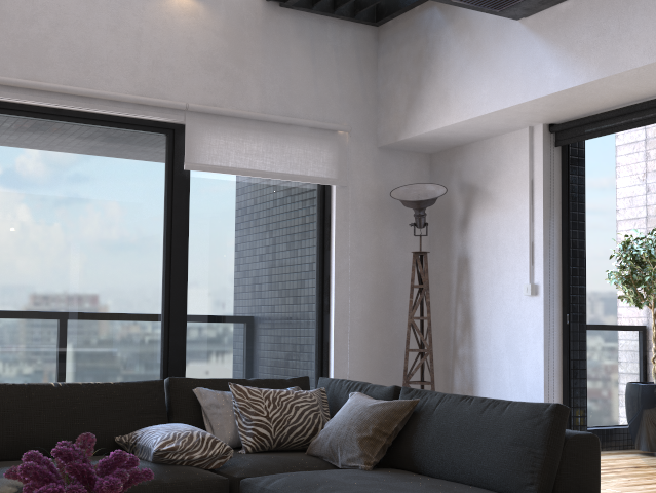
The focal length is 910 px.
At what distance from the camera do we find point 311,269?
17.6 feet

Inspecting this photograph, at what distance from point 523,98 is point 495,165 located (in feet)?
2.60

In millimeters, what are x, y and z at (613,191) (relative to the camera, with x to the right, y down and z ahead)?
(13085, -2512, 42394)

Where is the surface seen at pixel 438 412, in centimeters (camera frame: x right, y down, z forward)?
(45, 67, 369)

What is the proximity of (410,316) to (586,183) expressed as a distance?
39.3m

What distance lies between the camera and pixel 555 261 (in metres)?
4.88

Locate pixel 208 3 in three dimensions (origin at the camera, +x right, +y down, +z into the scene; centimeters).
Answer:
(-66, -134, 506)

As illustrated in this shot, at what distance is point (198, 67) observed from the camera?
16.4 feet

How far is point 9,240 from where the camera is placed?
4489mm

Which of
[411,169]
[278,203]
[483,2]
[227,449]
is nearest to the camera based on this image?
[227,449]

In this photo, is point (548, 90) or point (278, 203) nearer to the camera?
point (548, 90)

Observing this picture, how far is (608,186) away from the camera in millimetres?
42475

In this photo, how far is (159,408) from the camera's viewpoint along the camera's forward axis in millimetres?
4216

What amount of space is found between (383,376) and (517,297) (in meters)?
0.98

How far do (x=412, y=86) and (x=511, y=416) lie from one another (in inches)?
97.7

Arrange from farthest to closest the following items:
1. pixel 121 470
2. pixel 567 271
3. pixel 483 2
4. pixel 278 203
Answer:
pixel 278 203 > pixel 567 271 > pixel 483 2 > pixel 121 470

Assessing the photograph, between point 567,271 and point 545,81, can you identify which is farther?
point 567,271

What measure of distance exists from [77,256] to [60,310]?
0.29 m

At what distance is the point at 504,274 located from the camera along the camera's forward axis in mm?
5092

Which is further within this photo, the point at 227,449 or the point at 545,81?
the point at 545,81

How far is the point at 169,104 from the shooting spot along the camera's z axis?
4.84 meters

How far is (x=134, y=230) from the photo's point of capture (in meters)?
4.82

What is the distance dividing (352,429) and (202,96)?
2135 mm
